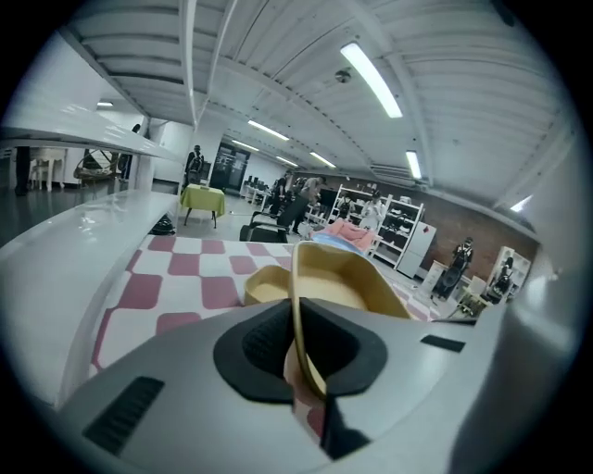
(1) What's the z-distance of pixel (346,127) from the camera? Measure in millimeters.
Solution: The depth is 2701 mm.
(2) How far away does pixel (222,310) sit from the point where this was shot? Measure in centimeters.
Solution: 19 cm or so.
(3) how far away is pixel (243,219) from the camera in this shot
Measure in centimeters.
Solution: 336 cm.
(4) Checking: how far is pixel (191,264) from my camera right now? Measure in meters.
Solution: I'd estimate 0.26 m.
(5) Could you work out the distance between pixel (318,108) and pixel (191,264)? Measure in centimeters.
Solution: Straight line: 344 cm.
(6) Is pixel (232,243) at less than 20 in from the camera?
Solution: Yes.
